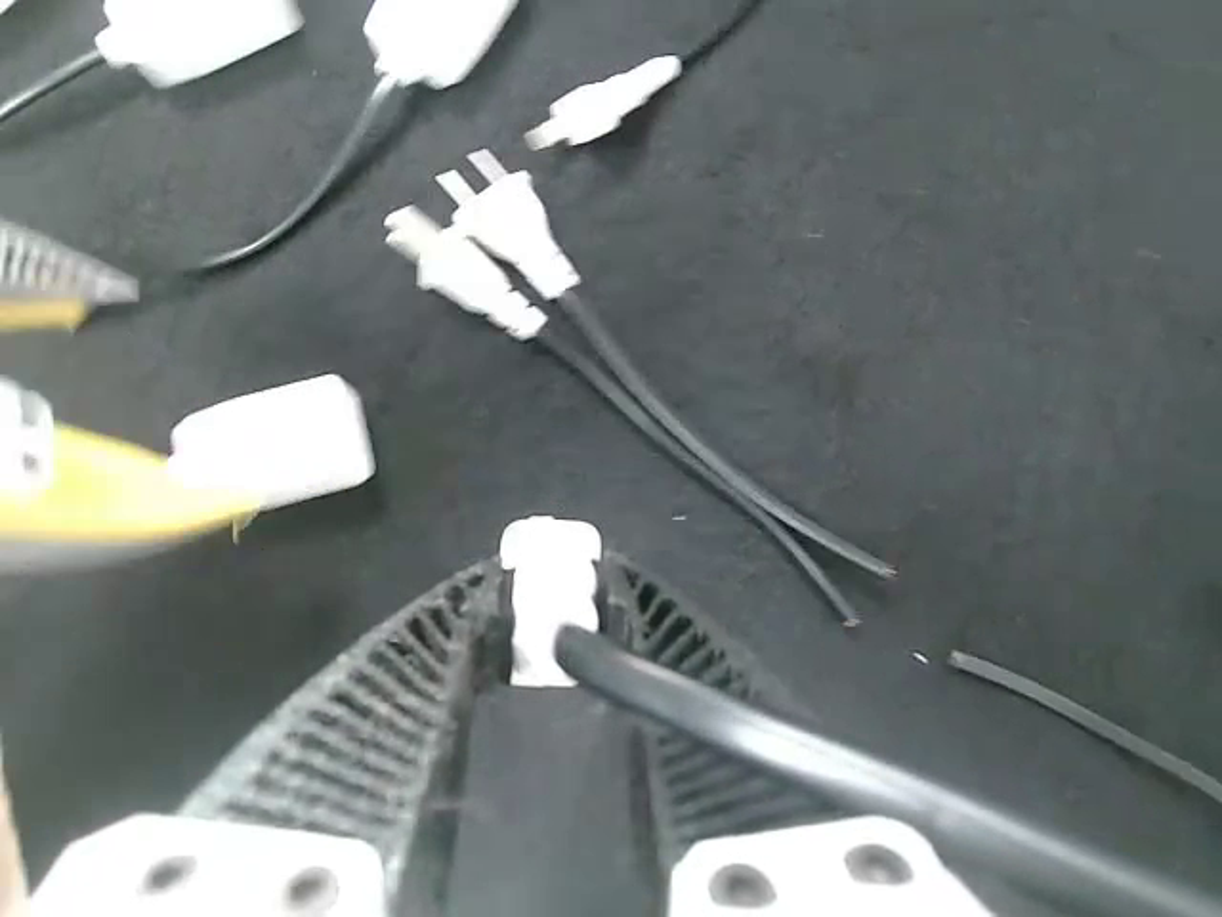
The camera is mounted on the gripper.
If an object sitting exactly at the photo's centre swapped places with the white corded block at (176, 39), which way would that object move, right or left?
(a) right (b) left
(b)
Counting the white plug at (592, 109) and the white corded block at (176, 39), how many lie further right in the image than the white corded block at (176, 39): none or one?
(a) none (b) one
(b)
